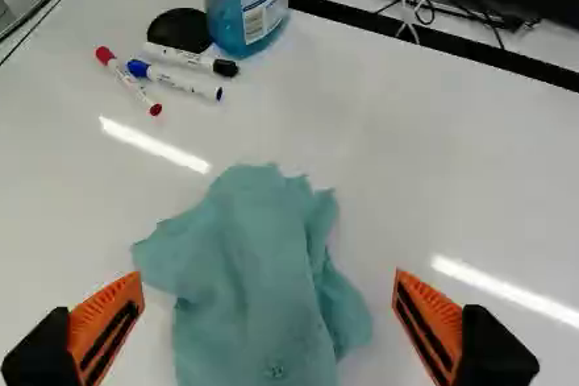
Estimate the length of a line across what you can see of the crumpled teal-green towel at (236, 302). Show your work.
Actual size: about 14.9 cm
Opposite edges: (171, 322), (339, 272)
Size in the image = sqrt((339 - 171)^2 + (322 - 272)^2) = 175 px
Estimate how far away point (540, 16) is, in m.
0.40
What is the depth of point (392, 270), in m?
0.29
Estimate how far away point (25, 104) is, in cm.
35.5
